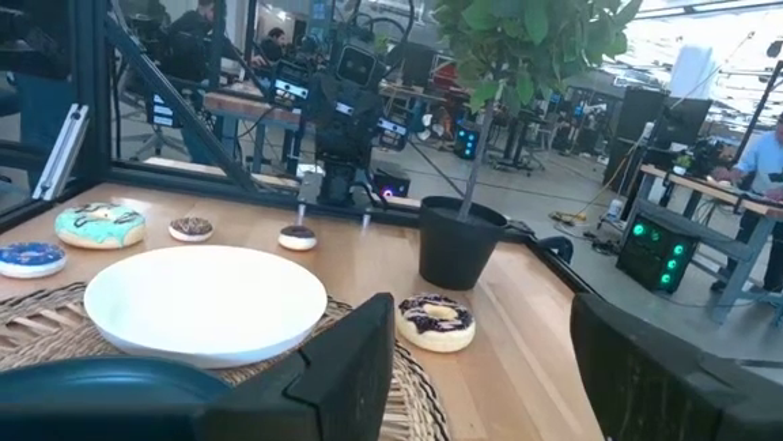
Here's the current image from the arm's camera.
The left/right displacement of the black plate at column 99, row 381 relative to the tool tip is 0.22 meters left.
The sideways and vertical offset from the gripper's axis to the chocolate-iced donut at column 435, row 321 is 0.01 meters left and 0.17 meters down.
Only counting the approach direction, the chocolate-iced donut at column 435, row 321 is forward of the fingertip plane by 0.30 meters.
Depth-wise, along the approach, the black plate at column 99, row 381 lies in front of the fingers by 0.13 meters.
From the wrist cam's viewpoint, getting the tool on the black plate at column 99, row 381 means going down.
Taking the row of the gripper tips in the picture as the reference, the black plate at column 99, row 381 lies below it.
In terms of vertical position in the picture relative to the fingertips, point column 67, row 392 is further down.
